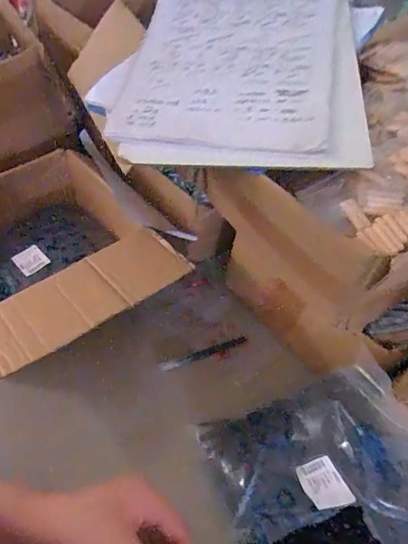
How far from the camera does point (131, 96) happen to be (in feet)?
1.411

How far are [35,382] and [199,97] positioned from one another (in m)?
0.403

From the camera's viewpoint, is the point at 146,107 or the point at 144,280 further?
the point at 144,280

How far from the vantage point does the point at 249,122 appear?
40.3cm

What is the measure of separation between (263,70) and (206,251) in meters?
0.248

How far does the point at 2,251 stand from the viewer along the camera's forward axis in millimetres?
555

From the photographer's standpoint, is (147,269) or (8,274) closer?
(147,269)

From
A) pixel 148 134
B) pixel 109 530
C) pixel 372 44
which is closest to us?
pixel 109 530

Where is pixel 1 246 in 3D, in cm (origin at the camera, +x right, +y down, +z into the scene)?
(-30.1, -3.7, 55.9)

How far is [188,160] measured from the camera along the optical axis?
385 millimetres

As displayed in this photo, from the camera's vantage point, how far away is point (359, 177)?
1.245ft

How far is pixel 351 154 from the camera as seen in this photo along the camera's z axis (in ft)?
1.229

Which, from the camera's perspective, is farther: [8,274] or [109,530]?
[8,274]

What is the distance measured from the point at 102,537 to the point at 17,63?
599 millimetres

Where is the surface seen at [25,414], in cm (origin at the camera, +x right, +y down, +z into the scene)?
(-24.0, 19.0, 49.4)

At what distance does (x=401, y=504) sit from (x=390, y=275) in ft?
0.792

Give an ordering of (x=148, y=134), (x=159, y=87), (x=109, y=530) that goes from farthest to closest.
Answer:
(x=159, y=87), (x=148, y=134), (x=109, y=530)

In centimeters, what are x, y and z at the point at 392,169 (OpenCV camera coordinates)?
(15.6, -8.5, 38.1)

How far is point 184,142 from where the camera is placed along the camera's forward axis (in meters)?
0.394

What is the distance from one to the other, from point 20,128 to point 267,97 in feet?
1.427

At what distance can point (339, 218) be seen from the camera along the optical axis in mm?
375

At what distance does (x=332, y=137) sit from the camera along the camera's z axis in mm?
385

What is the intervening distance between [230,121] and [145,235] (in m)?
0.171
